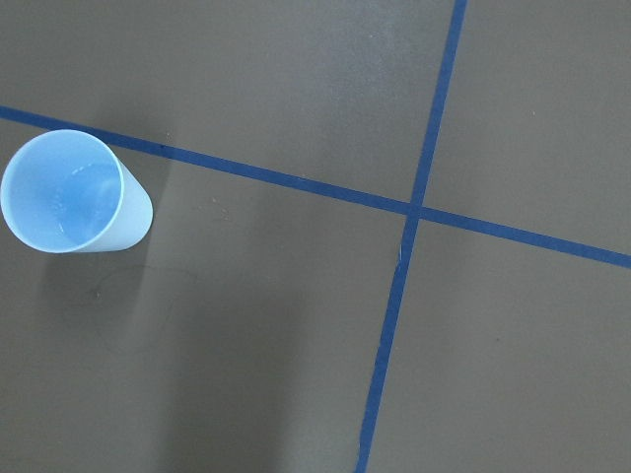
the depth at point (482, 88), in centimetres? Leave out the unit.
38.5

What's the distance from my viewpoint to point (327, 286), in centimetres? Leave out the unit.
36.2

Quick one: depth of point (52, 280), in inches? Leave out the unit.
14.2

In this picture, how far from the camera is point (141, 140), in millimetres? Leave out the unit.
374

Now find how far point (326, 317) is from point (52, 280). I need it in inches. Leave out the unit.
8.6

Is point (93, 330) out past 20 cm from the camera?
Yes.

